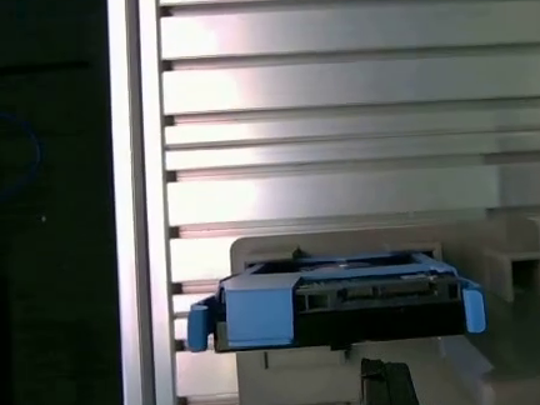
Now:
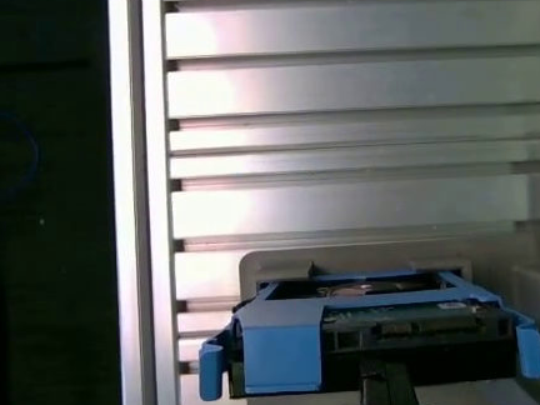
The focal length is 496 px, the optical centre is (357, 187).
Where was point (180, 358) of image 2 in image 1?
[176, 336]
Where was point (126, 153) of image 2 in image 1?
[125, 146]
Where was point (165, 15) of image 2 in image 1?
[160, 19]
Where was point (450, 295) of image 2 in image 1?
[414, 268]
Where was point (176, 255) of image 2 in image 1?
[172, 241]
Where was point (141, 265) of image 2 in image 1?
[139, 250]
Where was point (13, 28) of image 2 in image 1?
[14, 30]
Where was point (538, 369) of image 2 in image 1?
[480, 325]
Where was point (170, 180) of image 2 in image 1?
[166, 172]
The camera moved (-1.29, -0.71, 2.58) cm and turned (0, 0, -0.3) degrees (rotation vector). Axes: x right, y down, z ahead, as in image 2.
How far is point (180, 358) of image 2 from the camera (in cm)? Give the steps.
In image 1: (176, 336)
Lens distortion: small
Corrected for the turn = (176, 336) rotated by (0, 0, 0.3) degrees = (175, 335)
Disparity in y = 335 - 358 = -23 px
Pixels from centre = 335 - 187 = 148 px
Depth = (focal length * move down - pixels from centre * move ahead) / disparity = (496 * (-0.71) - 148 * 2.58) / (-23) = (-352.16 - 381.84) / (-23) = -734 / (-23) = 31.9 cm
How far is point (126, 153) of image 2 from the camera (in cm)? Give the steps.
In image 1: (125, 146)
Lens distortion: small
Corrected for the turn = (125, 146) rotated by (0, 0, 0.3) degrees = (125, 145)
Disparity in y = 145 - 153 = -8 px, too small to triangulate
Estimated depth ≈ 32.3 cm
